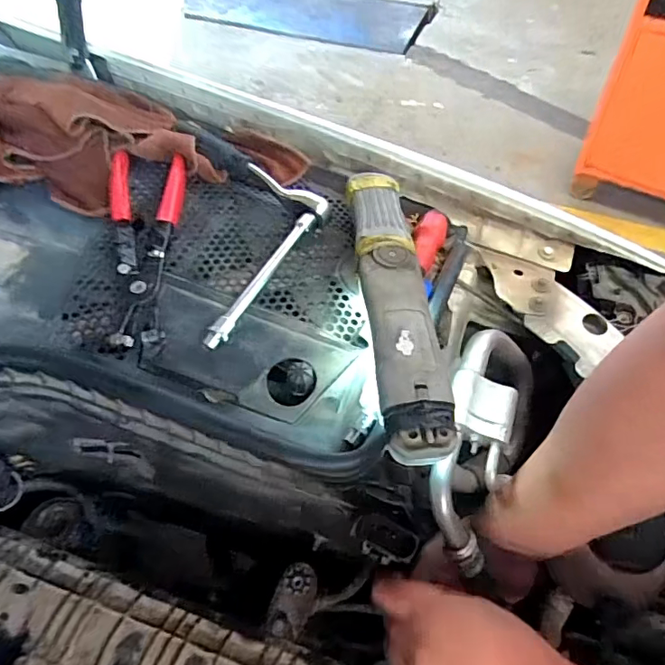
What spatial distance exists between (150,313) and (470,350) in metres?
0.28

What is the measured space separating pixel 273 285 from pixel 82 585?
316mm

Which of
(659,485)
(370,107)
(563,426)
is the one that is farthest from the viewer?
(370,107)

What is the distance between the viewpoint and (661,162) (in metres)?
1.45

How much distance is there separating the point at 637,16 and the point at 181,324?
144.2cm

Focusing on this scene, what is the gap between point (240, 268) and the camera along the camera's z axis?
486 millimetres

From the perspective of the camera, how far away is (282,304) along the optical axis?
46.2 centimetres

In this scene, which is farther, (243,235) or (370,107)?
(370,107)

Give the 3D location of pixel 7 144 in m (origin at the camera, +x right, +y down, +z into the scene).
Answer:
(-0.300, -0.178, 0.522)

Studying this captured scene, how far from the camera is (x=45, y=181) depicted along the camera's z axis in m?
0.52

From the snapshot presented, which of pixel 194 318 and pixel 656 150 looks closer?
pixel 194 318

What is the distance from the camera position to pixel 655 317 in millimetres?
296

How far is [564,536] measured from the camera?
1.262ft

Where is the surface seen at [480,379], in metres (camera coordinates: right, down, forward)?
(0.136, 0.043, 0.449)

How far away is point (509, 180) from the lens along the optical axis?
1.96 meters

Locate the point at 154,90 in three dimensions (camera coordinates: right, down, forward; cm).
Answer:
(-22.2, -31.2, 68.6)

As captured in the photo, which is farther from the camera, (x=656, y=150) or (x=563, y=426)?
(x=656, y=150)

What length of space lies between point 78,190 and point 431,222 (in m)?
0.34

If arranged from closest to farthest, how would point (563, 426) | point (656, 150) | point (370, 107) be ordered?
point (563, 426), point (656, 150), point (370, 107)

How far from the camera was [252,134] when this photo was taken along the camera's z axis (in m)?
0.58

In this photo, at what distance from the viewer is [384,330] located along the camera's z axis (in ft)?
1.28

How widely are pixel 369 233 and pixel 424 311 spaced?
9.9 cm

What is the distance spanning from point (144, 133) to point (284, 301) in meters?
0.23
